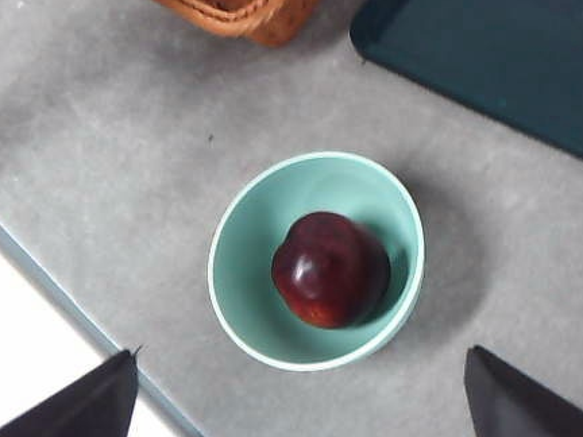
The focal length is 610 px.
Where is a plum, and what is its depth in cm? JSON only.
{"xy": [328, 269], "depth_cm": 30.6}
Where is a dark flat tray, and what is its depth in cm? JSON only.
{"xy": [560, 34], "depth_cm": 36.6}
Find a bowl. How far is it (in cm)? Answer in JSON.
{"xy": [243, 292], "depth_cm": 34.8}
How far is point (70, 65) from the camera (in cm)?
52.8
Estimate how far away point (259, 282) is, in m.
0.359
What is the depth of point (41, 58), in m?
0.547
